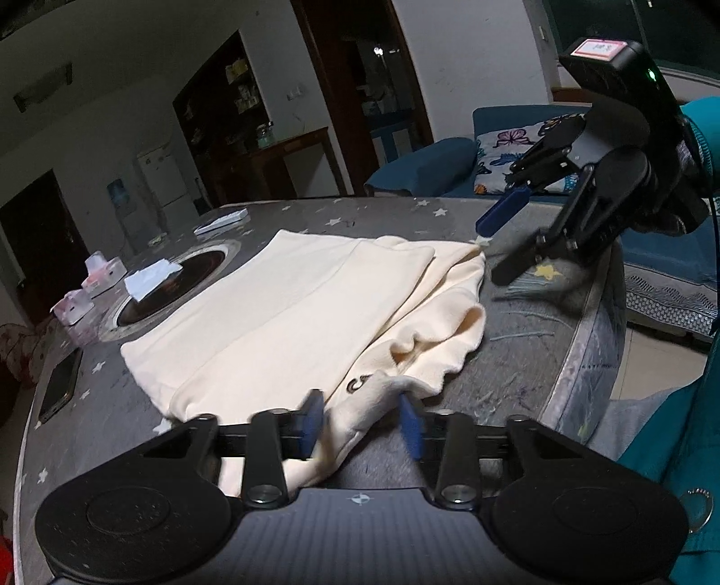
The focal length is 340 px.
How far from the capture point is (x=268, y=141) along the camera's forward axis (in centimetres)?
265.3

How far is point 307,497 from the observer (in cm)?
6.0

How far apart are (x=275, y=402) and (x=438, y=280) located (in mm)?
156

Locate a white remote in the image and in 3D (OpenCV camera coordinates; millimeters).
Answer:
(223,221), at (-344, -235, 755)

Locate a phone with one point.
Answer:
(59,383)

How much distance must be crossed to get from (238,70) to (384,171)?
2690 mm

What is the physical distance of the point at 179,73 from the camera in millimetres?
3172

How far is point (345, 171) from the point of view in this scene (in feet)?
8.615

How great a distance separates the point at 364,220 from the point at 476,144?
1.426 m

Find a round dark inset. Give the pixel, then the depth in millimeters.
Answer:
(176,288), 511 millimeters

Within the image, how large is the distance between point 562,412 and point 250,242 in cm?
53.8

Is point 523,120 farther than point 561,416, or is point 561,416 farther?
point 523,120

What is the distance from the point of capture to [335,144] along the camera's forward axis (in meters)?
2.492

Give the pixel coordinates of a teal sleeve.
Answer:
(675, 450)

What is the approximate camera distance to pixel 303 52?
6.645 ft

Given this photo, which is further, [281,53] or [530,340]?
[281,53]

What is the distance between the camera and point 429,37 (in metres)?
1.424

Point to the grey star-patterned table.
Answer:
(531,341)

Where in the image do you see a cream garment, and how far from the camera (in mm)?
(314,296), 278 mm

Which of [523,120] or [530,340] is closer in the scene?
[530,340]

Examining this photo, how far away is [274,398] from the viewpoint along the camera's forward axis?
0.651ft

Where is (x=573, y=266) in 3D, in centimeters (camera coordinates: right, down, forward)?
(18.1, -4.3, 24.5)

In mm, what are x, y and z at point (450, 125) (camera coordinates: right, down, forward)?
(538, -1171, 1765)
